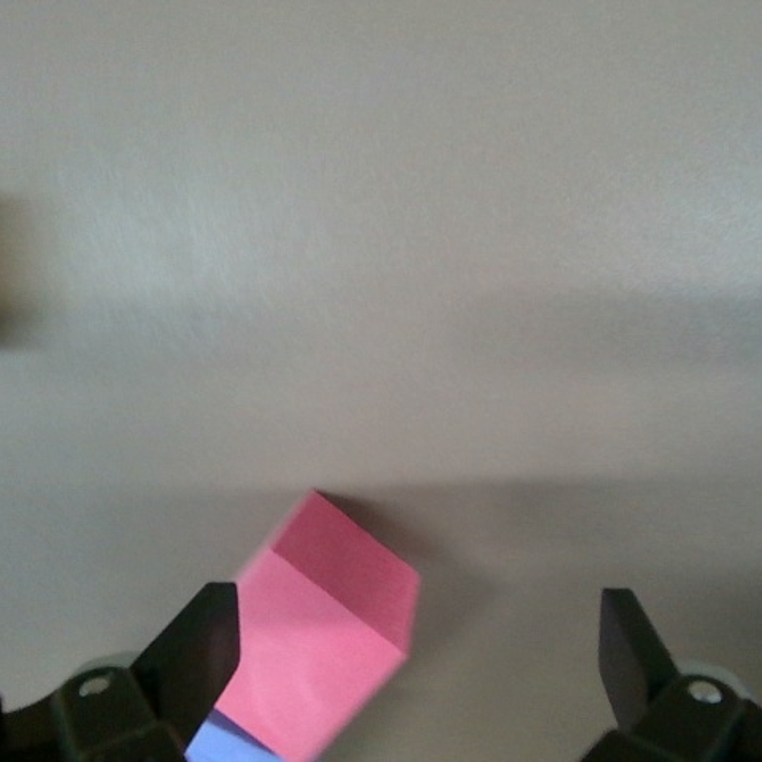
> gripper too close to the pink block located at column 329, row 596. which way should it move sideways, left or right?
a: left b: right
b
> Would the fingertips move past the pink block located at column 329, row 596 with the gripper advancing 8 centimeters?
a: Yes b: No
a
